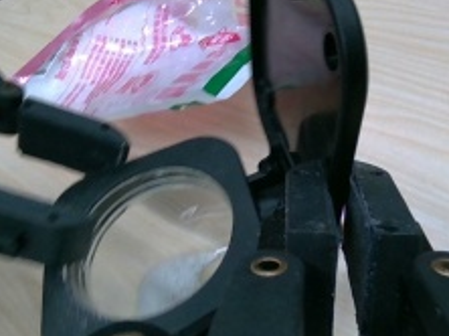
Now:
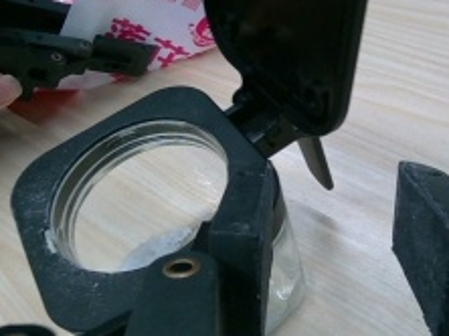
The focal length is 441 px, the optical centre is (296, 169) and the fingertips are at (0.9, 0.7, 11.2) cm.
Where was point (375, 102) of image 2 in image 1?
[391, 134]
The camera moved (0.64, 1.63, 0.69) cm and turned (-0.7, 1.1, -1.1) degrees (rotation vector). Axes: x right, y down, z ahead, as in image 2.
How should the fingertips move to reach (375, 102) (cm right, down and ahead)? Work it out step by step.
Match in image 1: (391, 134)
Lens distortion: small
With the camera's turn undone = (391, 134) rotated by (0.7, -1.1, 1.1) degrees = (383, 130)
Disparity in y = 130 - 102 = 28 px
Pixels from centre = 130 - 169 = -39 px
Depth = (focal length · move down - pixels from centre · move ahead) / disparity = (441 · 1.63 - (-39) · 0.69) / 28 = (718.83 - (-26.91)) / 28 = 745.74 / 28 = 26.6 cm
Right of the camera = (x - centre x) · depth / focal length = (375 - 296) · 26.6 / 441 = 4.8 cm
Down from the camera = (y - centre y) · depth / focal length = (102 - 169) · 26.6 / 441 = -4.0 cm
Offset = (right, down, depth) - fingertips = (4.8, -4.0, 26.6) - (0.9, 0.7, 11.2) = (3.9, -4.7, 15.4) cm
Is that point where the fingertips would close? no
